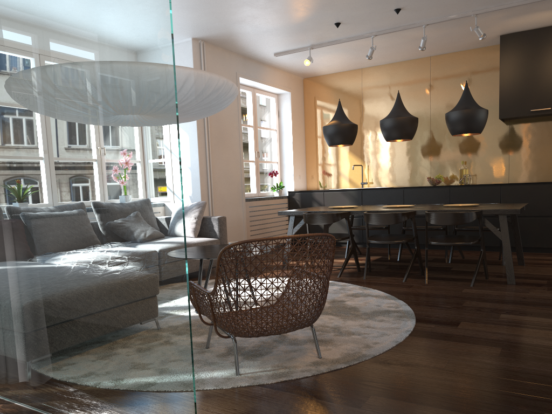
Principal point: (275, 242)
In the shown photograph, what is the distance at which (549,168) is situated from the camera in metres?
6.43

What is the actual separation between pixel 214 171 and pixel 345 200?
217 centimetres

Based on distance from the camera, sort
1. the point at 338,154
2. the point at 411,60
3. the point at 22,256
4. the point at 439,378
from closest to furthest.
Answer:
the point at 22,256, the point at 439,378, the point at 411,60, the point at 338,154

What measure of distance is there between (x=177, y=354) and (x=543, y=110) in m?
6.06

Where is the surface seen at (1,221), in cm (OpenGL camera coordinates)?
(-122, 9, -211)

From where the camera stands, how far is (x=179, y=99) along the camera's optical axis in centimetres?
284

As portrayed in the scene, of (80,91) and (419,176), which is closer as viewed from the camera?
(80,91)

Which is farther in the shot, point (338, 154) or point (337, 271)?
point (338, 154)

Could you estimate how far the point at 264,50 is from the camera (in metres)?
6.40

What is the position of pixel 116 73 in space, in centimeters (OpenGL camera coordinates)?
(-55, 58, -163)

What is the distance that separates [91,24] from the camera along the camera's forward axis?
1.66 m

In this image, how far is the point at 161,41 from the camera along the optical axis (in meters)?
1.51

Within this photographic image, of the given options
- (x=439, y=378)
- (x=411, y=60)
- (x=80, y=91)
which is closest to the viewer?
(x=80, y=91)

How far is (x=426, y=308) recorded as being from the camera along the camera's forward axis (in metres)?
3.61

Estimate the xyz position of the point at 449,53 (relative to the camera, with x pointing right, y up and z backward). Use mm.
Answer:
(2519, 2749, -6906)

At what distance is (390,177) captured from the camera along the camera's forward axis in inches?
298

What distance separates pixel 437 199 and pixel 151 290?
5.62 meters

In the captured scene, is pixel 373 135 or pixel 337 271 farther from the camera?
pixel 373 135

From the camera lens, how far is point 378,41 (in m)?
6.20

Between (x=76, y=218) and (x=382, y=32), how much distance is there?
5081mm

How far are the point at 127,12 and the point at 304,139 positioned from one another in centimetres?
684

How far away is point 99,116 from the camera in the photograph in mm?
1697

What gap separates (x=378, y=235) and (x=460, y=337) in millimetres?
2243
